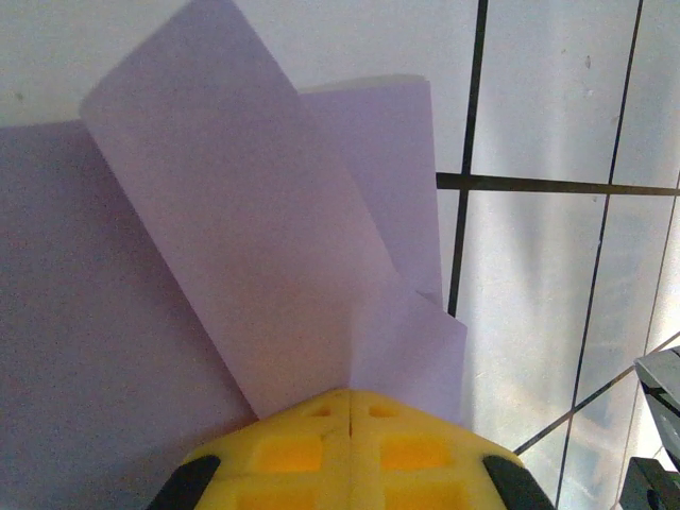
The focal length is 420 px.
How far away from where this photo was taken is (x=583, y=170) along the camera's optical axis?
0.152 m

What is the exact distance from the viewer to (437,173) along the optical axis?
10.1 centimetres

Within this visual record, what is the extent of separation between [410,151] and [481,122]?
0.092ft

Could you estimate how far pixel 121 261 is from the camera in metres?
0.061

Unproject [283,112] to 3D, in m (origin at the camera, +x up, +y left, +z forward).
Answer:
(0.025, 0.009, 0.072)

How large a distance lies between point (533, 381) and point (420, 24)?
0.429ft

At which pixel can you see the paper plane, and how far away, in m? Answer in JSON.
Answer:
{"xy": [244, 244], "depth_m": 0.073}

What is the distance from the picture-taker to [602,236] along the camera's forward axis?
0.573 feet

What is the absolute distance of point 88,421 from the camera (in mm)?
62

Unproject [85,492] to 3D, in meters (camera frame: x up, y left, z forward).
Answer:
(-0.036, 0.038, 0.063)

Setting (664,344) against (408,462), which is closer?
(408,462)

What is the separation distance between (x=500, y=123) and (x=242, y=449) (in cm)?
10.1

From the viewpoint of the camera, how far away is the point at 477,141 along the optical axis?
0.109 meters

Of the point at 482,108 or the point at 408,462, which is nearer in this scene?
the point at 408,462

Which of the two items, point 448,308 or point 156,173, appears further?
point 448,308

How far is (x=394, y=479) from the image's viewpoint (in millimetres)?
59

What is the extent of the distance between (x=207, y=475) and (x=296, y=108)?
6.0 cm

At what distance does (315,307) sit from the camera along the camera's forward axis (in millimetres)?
85
